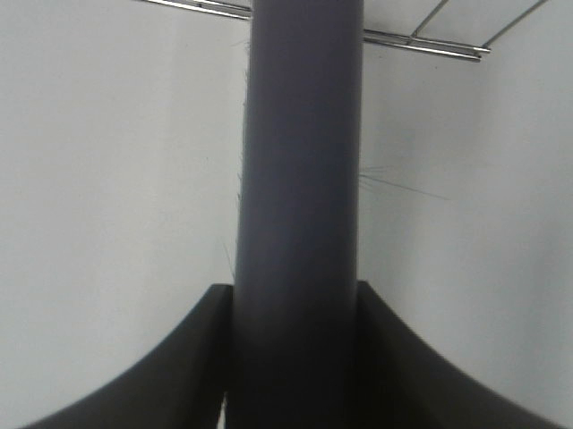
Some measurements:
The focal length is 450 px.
What's the distance from my viewpoint to the point at (533, 111), in cm? Leave out the unit.
Answer:
23.9
Distance from camera to the point at (406, 113): does it exceed 10 centimetres? (Y/N)
Answer:
Y.
Judging from the image, how far is the point at (423, 269) from the point at (380, 119), in cm? Leave out the unit.
Answer:
8.3
What's the camera's distance to the point at (464, 216), in cm? Leave out the unit.
Answer:
24.0
How far is the point at (476, 105) from where the picture was taken, in cm? Leave out the unit.
Answer:
23.8
